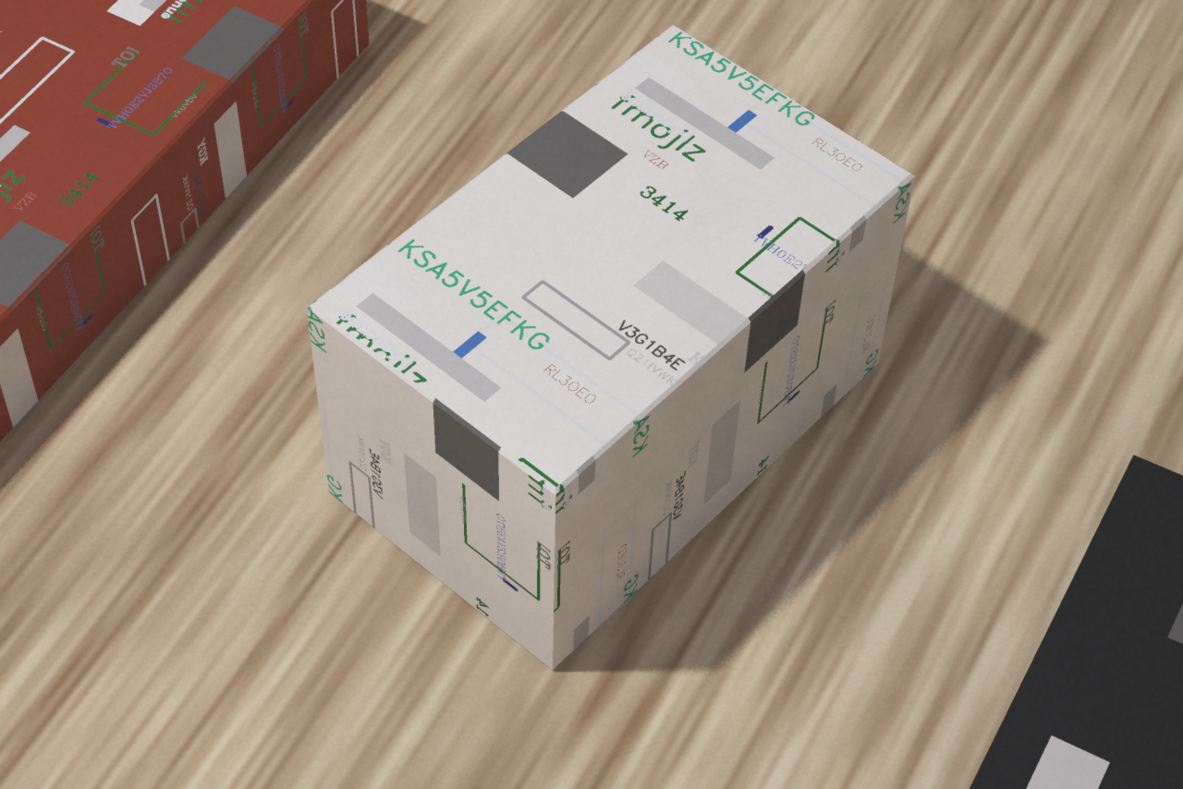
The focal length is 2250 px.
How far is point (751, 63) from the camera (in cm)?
60.9
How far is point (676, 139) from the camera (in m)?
0.497
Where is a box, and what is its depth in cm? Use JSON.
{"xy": [606, 337], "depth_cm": 46.2}
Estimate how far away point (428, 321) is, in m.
0.464
